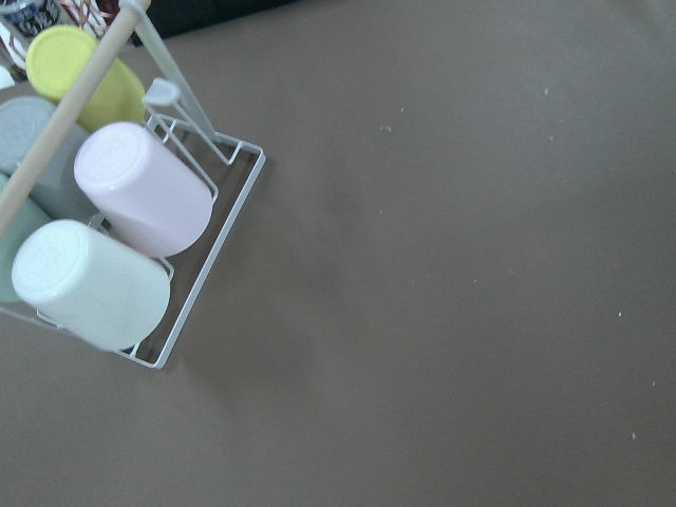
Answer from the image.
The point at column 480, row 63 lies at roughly 533mm from the camera.
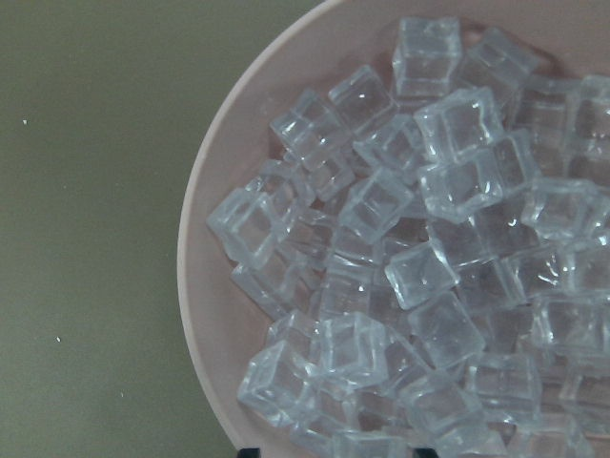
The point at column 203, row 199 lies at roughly 168mm from the camera.
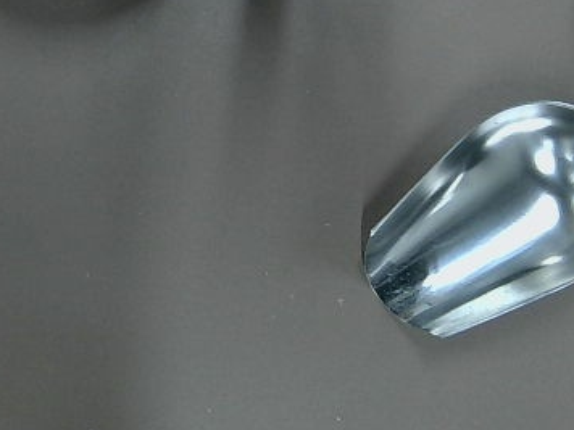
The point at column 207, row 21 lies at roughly 424mm from the camera.
